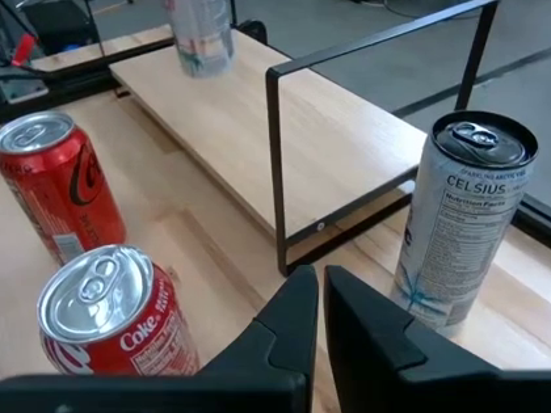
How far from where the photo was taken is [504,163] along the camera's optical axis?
0.674 ft

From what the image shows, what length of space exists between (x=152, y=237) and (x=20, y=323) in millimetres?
123

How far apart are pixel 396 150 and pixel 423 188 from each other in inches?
6.91

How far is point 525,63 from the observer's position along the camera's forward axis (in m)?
2.44

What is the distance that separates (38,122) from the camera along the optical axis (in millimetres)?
323

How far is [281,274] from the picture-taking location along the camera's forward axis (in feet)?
1.17

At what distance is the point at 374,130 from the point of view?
16.94 inches

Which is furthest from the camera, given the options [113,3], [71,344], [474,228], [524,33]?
[113,3]

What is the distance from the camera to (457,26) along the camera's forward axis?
2888mm

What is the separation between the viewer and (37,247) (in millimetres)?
396

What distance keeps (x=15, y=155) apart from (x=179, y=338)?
18.0 cm

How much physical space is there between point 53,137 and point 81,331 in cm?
17.4

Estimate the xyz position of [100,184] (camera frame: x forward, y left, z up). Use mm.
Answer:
(350, 142, 18)

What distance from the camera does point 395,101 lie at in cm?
220.0

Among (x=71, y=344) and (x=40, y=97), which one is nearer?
(x=71, y=344)

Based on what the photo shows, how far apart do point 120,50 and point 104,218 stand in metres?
0.47

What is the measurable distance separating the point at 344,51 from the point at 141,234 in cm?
25.1

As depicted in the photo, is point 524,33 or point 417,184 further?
point 524,33

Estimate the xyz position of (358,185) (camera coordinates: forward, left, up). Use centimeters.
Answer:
(36.8, -7.2, 1.8)

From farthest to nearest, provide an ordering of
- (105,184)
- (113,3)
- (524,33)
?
(113,3) → (524,33) → (105,184)

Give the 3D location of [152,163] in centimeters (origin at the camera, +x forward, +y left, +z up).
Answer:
(48.7, 13.8, 4.9)

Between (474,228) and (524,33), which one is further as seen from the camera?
(524,33)

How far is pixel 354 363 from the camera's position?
0.07 m
